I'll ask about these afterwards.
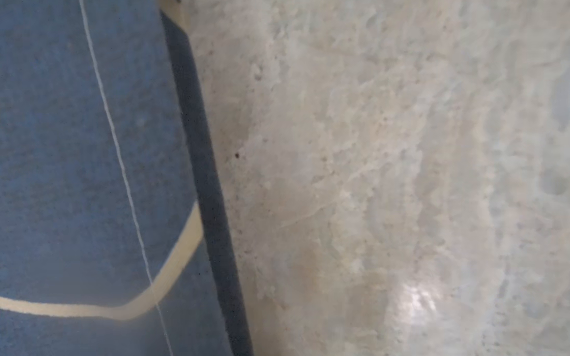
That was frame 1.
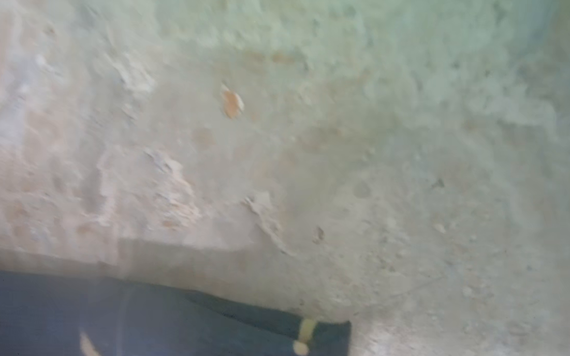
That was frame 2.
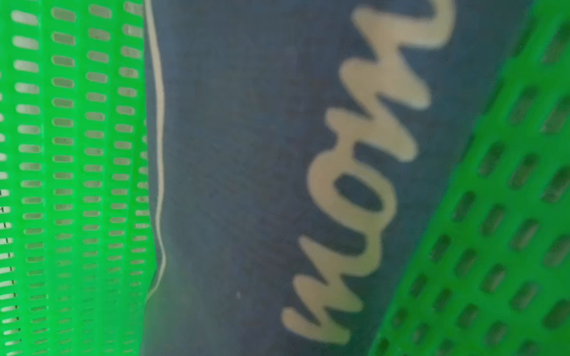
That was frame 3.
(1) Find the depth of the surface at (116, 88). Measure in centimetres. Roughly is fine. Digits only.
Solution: 13
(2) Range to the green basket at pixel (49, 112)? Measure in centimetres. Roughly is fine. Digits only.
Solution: 12
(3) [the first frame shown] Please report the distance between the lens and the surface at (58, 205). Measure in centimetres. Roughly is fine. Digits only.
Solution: 9
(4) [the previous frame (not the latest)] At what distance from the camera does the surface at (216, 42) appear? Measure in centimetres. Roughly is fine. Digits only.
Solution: 13
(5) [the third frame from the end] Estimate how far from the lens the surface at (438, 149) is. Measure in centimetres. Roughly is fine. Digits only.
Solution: 9
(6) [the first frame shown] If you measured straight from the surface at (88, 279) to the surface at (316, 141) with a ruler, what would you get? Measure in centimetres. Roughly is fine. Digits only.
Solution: 8
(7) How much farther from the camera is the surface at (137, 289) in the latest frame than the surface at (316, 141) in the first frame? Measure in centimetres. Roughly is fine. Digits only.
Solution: 7
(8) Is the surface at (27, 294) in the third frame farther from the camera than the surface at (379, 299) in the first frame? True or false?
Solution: True
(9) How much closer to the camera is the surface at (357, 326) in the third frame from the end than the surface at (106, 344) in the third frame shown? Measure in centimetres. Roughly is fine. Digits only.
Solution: 7
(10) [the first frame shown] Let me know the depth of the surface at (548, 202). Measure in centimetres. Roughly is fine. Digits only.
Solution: 9
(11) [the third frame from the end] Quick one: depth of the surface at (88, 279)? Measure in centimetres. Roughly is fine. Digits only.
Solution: 9
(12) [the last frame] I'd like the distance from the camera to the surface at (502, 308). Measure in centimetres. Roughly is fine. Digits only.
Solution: 10
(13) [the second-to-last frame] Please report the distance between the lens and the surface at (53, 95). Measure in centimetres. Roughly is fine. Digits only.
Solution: 15
